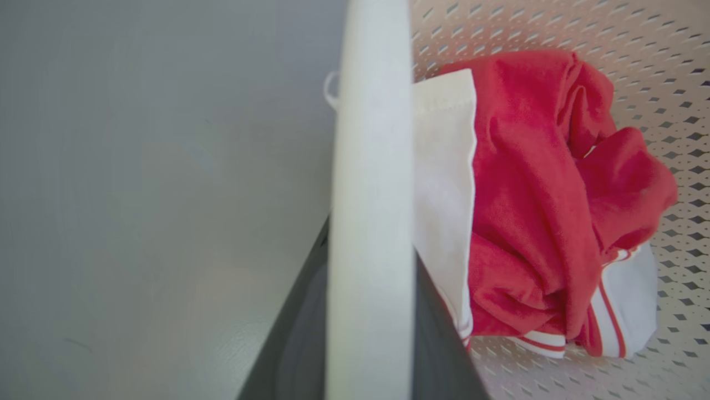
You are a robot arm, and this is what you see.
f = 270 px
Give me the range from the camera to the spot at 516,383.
0.148 m.
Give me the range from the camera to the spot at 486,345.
0.173 m.
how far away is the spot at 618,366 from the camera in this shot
0.147 m.
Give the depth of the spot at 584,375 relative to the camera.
0.146 m.
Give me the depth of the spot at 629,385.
0.135 m.
